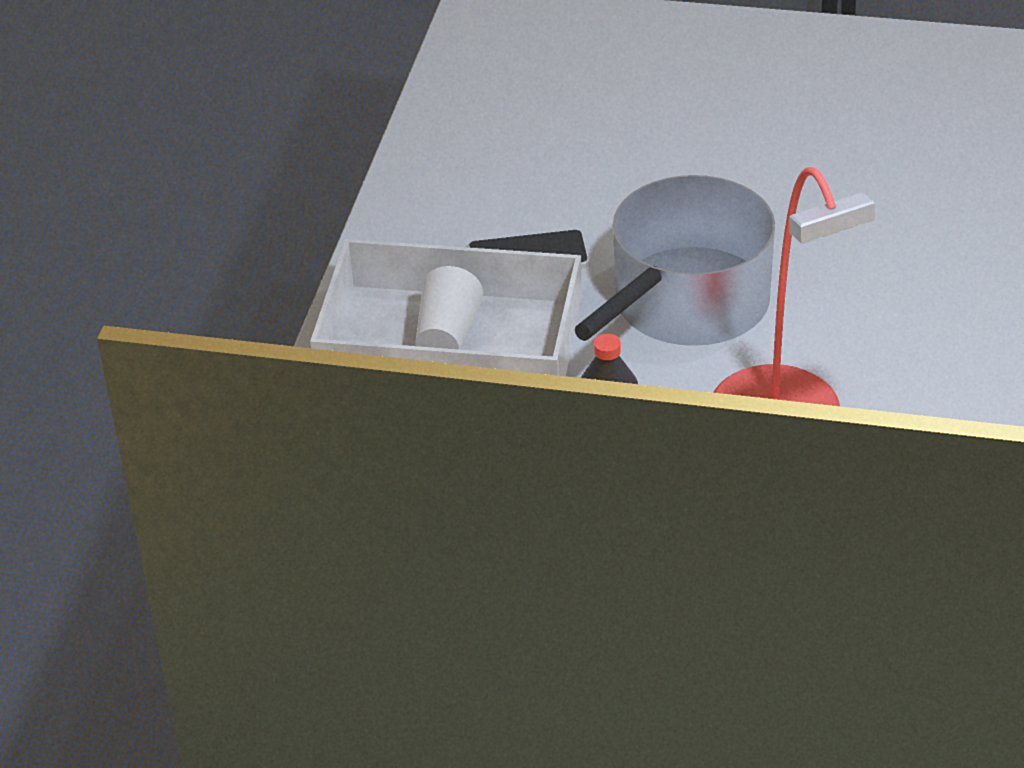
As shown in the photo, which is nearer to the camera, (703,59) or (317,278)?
(703,59)

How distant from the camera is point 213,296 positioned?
425.4 centimetres

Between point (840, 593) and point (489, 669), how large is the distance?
0.407m

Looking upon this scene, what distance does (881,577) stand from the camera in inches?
95.68

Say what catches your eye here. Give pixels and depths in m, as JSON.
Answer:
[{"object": "cup", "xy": [447, 307], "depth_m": 3.033}]

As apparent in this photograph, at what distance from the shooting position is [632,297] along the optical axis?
2.954 meters

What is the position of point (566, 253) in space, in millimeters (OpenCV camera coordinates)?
(70, -168, 3204)

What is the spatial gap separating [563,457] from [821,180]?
463 millimetres

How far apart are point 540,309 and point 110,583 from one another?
97.6cm

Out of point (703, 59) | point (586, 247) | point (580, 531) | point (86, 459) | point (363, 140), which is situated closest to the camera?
point (580, 531)

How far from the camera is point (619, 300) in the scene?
2937 mm

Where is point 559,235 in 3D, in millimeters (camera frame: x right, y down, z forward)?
(62, -193, 3233)

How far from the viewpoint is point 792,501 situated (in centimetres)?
238.8

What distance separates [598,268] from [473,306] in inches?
8.22

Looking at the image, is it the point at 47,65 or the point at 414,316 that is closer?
the point at 414,316

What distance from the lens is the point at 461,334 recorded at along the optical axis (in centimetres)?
302.9

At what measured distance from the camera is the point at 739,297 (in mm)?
3036

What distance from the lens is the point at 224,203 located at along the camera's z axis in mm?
4451
